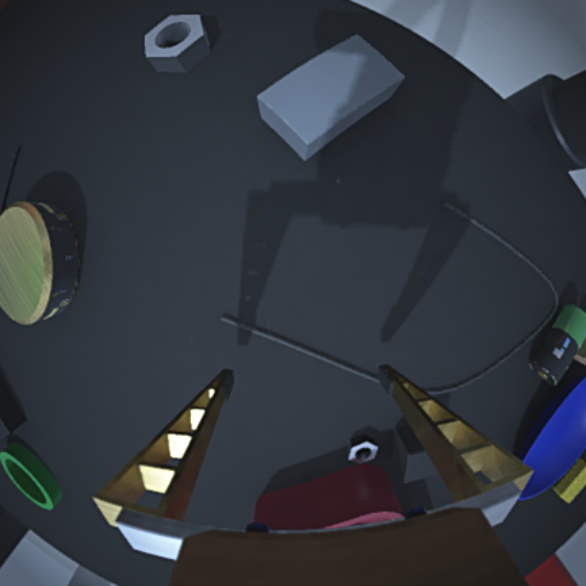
(1) Estimate the sideways and vertical offset of the nut at pixel x=172, y=35 from the gripper's line of sight.
(A) left 89 mm and up 221 mm (B) right 89 mm and up 221 mm (C) left 89 mm and down 221 mm (D) right 89 mm and down 221 mm
Solution: A
(2) Is the block at pixel x=410, y=456 left or right of the gripper, and by how much?
(A) right 69 mm (B) left 69 mm
Solution: A
(3) From what the wrist cam shows, up or down to be dead-on the box at pixel x=328, y=95?
(A) down (B) up
Solution: B
(4) Up or down relative to the camera picture to get the arm pointing at the block at pixel x=410, y=456?
(A) up (B) down
Solution: B
(5) Homework: given the wrist camera view, must the robot's hand move up or down to point directly at the can at pixel x=33, y=261?
(A) down (B) up
Solution: B
(6) Determine the left-right offset of the box at pixel x=328, y=95 from the fingertips.
Solution: right 9 mm
(7) TCP to the nut at pixel x=363, y=452, side/vertical/depth components?
(A) left 45 mm, down 76 mm and forward 16 mm (B) right 45 mm, up 76 mm and forward 16 mm (C) right 45 mm, down 76 mm and forward 16 mm (D) left 45 mm, up 76 mm and forward 16 mm
Solution: C
(8) I need to center on the battery at pixel x=560, y=344. Shift left or right?
(A) right (B) left
Solution: A
